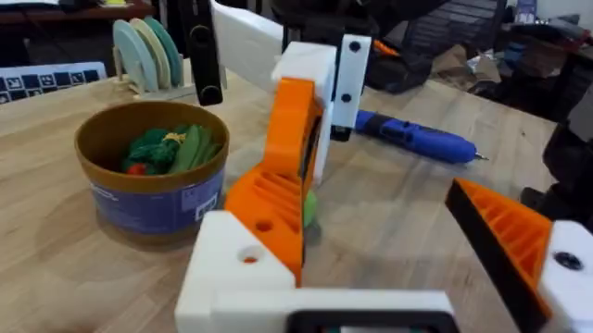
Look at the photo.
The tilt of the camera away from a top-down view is 55 degrees.
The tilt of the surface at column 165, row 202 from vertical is 3 degrees.
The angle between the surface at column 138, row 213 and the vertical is 4 degrees.
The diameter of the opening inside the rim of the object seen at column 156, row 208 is 13.4 cm.
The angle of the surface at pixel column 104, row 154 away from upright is 14 degrees.
